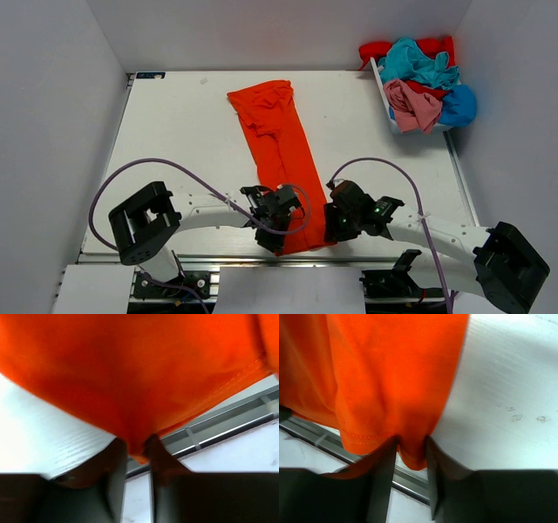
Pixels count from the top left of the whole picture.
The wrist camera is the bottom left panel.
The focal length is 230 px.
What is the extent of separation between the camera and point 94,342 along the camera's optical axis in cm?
9.4

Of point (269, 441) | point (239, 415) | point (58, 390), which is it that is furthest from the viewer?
point (269, 441)

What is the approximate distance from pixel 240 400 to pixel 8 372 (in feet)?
0.45

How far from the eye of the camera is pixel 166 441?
169 millimetres

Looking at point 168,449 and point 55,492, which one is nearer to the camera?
point 55,492

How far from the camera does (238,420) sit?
16.4 cm

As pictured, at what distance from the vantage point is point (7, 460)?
14.2cm

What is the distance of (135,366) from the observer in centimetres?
10.5

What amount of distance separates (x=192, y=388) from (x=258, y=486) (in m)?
0.09

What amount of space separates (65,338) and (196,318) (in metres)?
0.06

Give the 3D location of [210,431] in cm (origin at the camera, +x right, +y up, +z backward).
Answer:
(5.4, -0.9, -16.8)

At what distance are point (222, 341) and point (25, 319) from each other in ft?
0.27

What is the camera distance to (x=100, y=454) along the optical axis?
10.4cm

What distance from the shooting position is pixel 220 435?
0.559 feet

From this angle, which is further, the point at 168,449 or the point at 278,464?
the point at 278,464

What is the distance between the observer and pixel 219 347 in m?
0.10

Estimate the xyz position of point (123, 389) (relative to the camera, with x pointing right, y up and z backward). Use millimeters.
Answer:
(-8, 15, -113)

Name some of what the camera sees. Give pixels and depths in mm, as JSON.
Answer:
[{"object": "cloth", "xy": [139, 358], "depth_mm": 103}]
